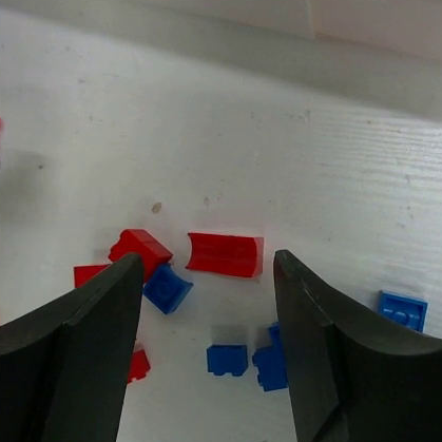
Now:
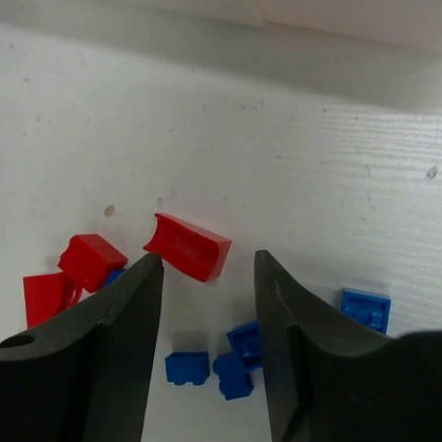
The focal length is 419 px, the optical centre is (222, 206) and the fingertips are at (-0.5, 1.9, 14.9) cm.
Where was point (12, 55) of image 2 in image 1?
[68, 56]
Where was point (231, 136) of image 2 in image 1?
[278, 143]
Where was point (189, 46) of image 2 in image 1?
[242, 55]
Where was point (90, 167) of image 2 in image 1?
[139, 165]
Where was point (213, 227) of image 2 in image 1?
[256, 228]
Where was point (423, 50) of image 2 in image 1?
out of view
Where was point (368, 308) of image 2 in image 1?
[406, 310]
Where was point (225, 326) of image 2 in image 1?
[265, 321]
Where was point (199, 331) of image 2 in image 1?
[239, 325]
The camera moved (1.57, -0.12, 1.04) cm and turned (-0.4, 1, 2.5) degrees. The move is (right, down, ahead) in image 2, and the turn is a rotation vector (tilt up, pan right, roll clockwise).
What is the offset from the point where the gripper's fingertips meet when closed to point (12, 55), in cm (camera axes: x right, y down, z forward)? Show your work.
Match in image 1: (68, 56)
Lens distortion: small
With the camera's turn undone = (68, 56) rotated by (0.4, -1, -2.5) degrees = (53, 59)
Shift in x = 53 − 12 = 41 px
Pixels from centre = 53 − 222 = -169 px
Depth = (focal length × move right − pixels from centre × move ahead) / shift = (419 × 1.57 − (-169) × 1.04) / 41 = (657.83 − (-175.76)) / 41 = 833.59 / 41 = 20.3 cm
Right of the camera ≈ -10.3 cm
Down from the camera ≈ -7.4 cm
From the fingertips = (right, down, depth) − fingertips = (-10.3, -7.4, 20.3) − (-0.5, 1.9, 14.9) = (-9.8, -9.3, 5.4) cm
If I closed now, would that point be between the fingertips? no
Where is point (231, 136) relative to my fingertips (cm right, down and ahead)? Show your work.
Match in image 1: (278, 143)
Lens distortion: small
With the camera's turn undone = (278, 143) rotated by (0.4, -1, -2.5) degrees = (268, 138)
Shift in x = 268 − 231 = 37 px
Pixels from centre = 268 − 222 = 46 px
Depth = (focal length × move right − pixels from centre × move ahead) / shift = (419 × 1.57 − 46 × 1.04) / 37 = (657.83 − 47.84) / 37 = 609.99 / 37 = 16.5 cm
Right of the camera = (x − centre x) × depth / focal length = (231 − 222) × 16.5 / 419 = 0.4 cm
Down from the camera = (y − centre y) × depth / focal length = (136 − 206) × 16.5 / 419 = -2.8 cm
From the fingertips = (right, down, depth) − fingertips = (0.4, -2.8, 16.5) − (-0.5, 1.9, 14.9) = (0.9, -4.7, 1.6) cm
If I closed now, would that point be between the fingertips? no
